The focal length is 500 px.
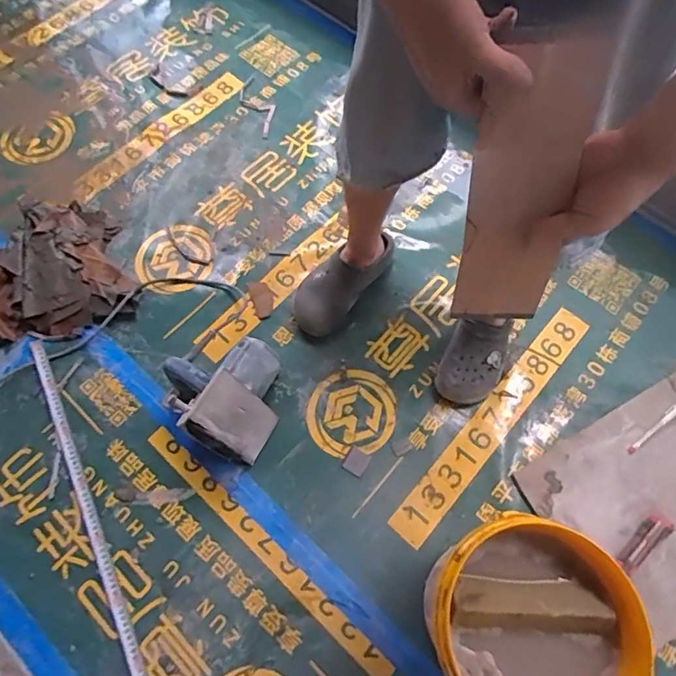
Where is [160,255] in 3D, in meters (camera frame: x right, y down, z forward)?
(-0.371, -0.172, 1.043)

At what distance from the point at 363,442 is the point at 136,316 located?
0.507m

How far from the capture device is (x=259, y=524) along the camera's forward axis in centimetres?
84.4

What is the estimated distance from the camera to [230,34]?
1.313 meters

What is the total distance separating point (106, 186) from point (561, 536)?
1.104 meters

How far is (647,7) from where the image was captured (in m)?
0.421

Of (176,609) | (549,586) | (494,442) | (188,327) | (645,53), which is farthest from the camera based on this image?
(188,327)

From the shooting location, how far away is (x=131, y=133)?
1190 mm

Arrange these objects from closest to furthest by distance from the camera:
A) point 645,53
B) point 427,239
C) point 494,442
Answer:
point 645,53 → point 494,442 → point 427,239

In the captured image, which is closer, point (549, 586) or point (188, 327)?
point (549, 586)

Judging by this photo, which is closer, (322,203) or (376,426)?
(376,426)

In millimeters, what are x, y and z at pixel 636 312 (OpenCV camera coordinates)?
(600, -52, 1003)

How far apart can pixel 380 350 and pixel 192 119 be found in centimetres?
72.7

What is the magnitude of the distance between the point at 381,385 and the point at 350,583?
33.6 centimetres

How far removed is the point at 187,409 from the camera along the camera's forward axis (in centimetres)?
79.3

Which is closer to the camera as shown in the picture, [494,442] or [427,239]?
[494,442]

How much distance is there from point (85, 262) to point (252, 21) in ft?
2.754

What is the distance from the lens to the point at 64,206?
1.038 metres

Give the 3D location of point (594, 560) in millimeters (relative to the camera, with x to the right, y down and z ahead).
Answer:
(336, 291, 655)

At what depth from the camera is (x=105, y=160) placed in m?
1.129

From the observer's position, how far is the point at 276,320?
98.9 cm

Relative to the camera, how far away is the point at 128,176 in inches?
44.13

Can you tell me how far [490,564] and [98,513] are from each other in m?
0.630
